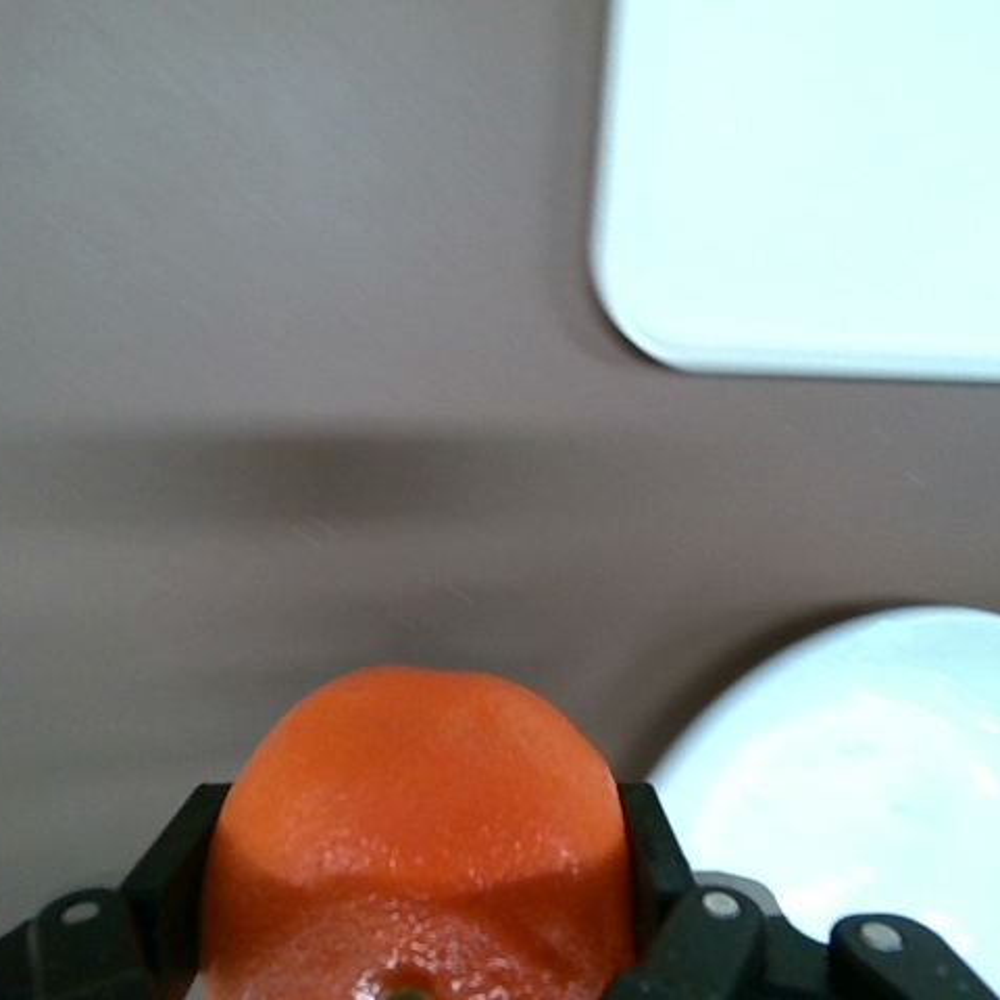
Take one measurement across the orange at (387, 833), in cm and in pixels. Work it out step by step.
Actual span ≈ 6.7 cm
Edges: (215, 833), (623, 833)
Apparent span = 623 − 215 = 408 px
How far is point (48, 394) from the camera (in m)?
0.236
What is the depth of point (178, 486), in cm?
25.1
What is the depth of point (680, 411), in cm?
28.2
